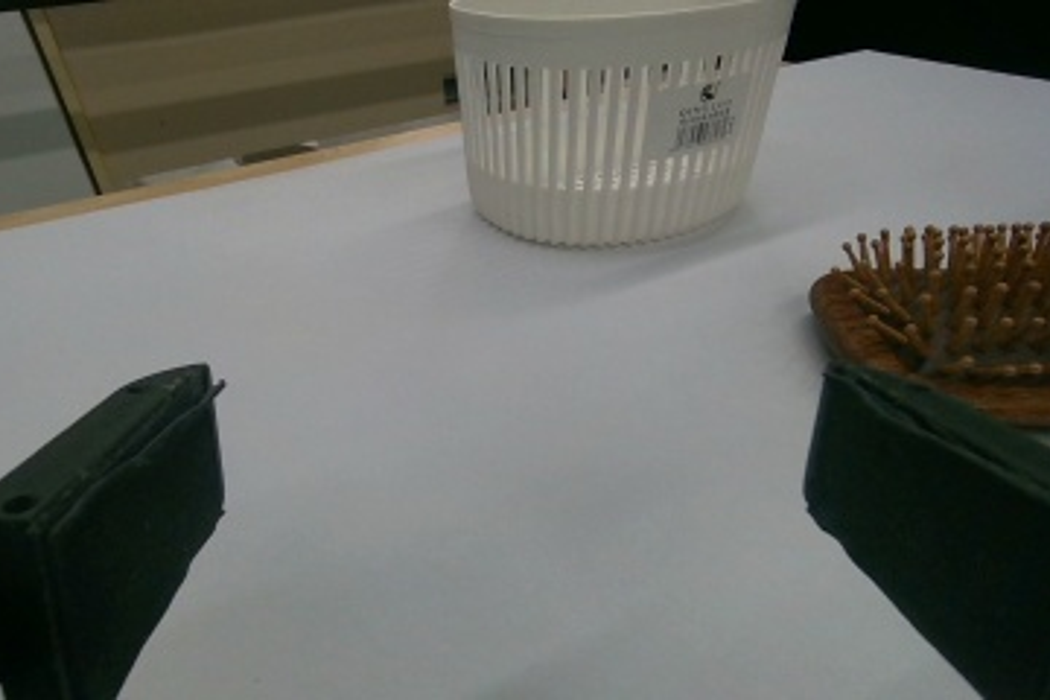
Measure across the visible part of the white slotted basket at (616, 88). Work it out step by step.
Real size ≈ 13.8 cm
Edges: (462, 122), (762, 122)
Apparent size = 762 − 462 = 300 px
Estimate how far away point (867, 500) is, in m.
0.08
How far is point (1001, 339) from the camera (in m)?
0.19
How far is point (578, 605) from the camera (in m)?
0.15
